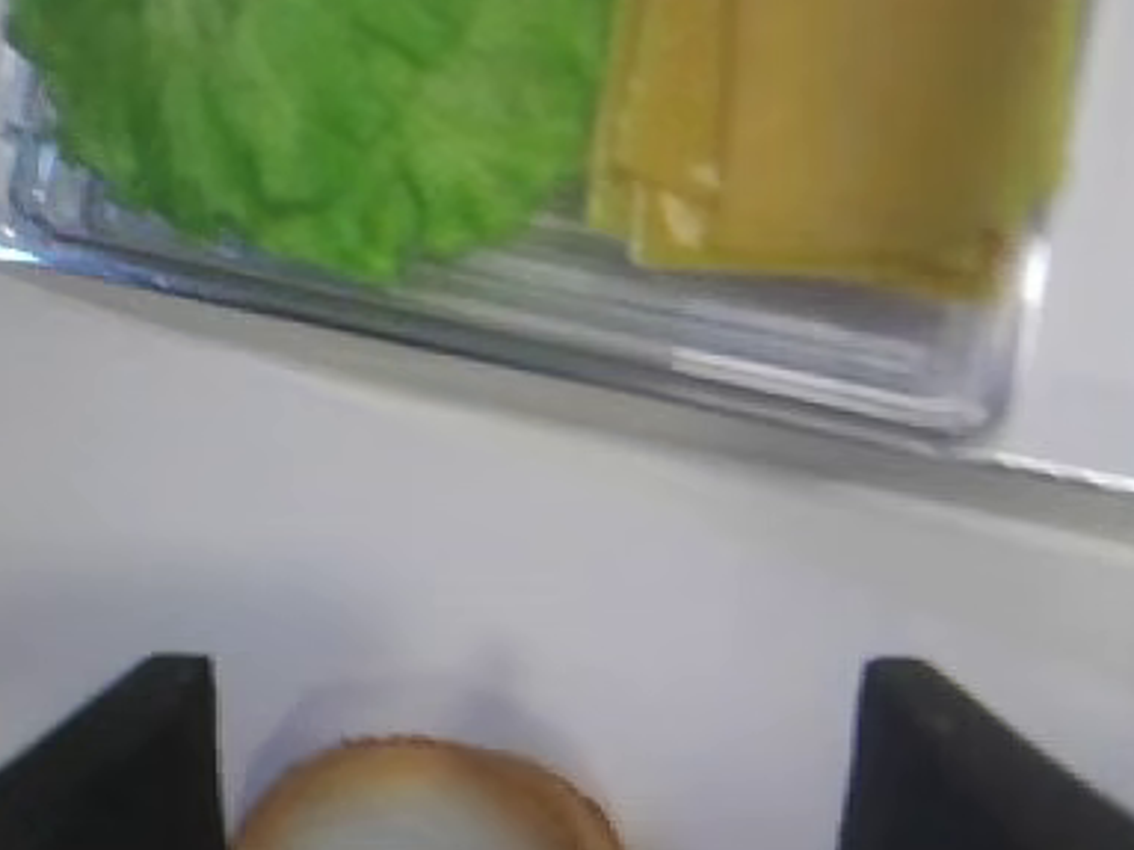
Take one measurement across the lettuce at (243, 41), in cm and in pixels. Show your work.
True span ≈ 11.2 cm
Opposite edges: (13, 41), (605, 41)
Apparent span = 605 - 13 = 592 px
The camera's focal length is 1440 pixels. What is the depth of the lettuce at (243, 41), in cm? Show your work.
Depth = focal length * true span / apparent span = 1440 * 11.2 / 592 = 27.2 cm
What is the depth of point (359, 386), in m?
0.337
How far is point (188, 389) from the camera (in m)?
0.350
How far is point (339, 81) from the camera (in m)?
0.293
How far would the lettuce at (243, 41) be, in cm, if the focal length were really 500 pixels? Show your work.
Depth = focal length * true span / apparent span = 500 * 11.2 / 592 = 9.5 cm
